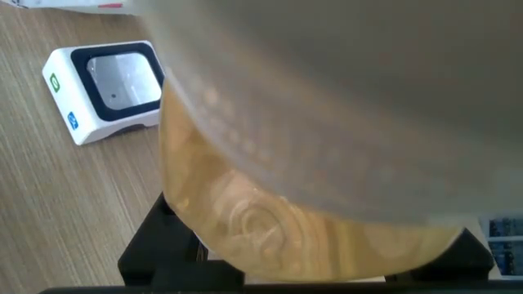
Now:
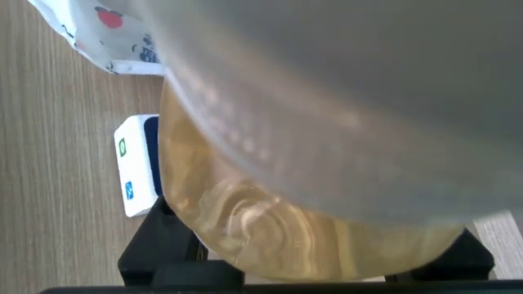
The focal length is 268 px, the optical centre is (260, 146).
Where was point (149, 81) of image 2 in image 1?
[64, 15]
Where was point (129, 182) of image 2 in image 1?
[70, 113]
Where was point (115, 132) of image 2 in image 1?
[43, 70]
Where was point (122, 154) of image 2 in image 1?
[56, 90]
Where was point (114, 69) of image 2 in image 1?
[22, 3]
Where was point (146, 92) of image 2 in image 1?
[65, 28]
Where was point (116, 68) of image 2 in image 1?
[24, 1]
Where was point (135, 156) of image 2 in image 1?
[69, 88]
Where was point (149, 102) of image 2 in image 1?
[70, 37]
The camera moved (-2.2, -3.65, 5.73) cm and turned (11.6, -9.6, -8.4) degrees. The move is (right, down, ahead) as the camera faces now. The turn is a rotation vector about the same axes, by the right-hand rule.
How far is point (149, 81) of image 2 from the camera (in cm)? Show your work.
Match in image 1: (64, 15)
Lens distortion: small
Without the rotation = (64, 15) rotated by (-11.6, 9.6, 8.4) degrees = (151, 66)
Shift in y = 66 - 81 = -15 px
Pixels from centre = 66 - 146 = -80 px
Depth = (focal length * move down - pixels from centre * move ahead) / shift = (268 * (-3.65) - (-80) * 5.73) / (-15) = (-978.2 - (-458.4)) / (-15) = -519.8 / (-15) = 34.7 cm
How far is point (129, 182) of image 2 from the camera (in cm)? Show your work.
Match in image 1: (70, 113)
Lens distortion: small
Without the rotation = (70, 113) rotated by (-11.6, 9.6, 8.4) degrees = (135, 146)
Shift in y = 146 - 182 = -36 px
Pixels from centre = 146 - 146 = 0 px
Depth = (focal length * move down - pixels from centre * move ahead) / shift = (268 * (-3.65) - 0 * 5.73) / (-36) = (-978.2 - 0) / (-36) = -978.2 / (-36) = 27.2 cm
